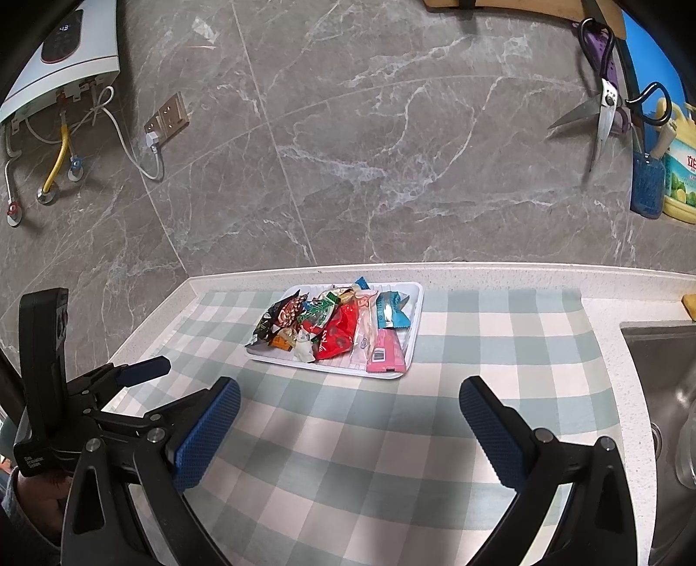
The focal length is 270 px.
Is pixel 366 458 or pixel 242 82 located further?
pixel 242 82

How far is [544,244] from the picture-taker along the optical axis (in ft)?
1.108

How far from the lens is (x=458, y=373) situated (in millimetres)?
317

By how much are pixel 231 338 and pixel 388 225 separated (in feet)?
1.223

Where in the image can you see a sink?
[661, 392]

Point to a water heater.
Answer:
[61,57]

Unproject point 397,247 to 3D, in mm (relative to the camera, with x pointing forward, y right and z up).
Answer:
(441, 81, 91)

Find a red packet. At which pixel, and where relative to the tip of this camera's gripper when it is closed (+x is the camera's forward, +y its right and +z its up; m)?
(337,331), offset (0.241, -0.018, -0.006)

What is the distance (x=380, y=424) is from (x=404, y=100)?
0.422 m

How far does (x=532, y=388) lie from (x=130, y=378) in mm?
432

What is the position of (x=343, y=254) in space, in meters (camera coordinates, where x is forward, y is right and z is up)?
(0.487, -0.011, 0.086)

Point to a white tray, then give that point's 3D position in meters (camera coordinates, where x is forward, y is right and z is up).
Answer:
[416, 301], at (0.427, 0.108, 0.000)

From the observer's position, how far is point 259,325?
1.379ft

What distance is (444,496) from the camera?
20.1 cm

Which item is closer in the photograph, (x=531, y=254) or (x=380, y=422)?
(x=380, y=422)

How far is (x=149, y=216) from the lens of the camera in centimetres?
55.8

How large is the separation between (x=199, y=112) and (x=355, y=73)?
324 mm

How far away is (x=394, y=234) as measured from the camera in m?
0.428

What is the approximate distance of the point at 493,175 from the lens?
0.309 meters

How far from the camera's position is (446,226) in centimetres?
38.7

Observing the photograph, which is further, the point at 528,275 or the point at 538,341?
the point at 528,275
